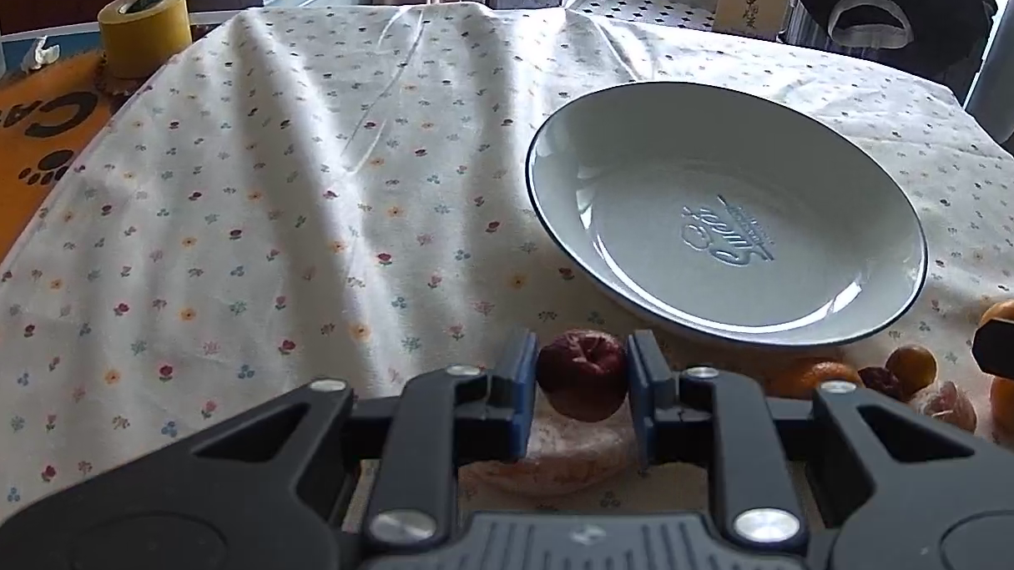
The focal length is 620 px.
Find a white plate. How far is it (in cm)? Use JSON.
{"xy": [719, 210], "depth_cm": 33.3}
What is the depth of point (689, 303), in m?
0.28
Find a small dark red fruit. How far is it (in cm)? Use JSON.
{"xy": [581, 369], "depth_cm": 12.5}
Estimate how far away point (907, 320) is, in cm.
28.9
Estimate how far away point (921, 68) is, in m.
1.13
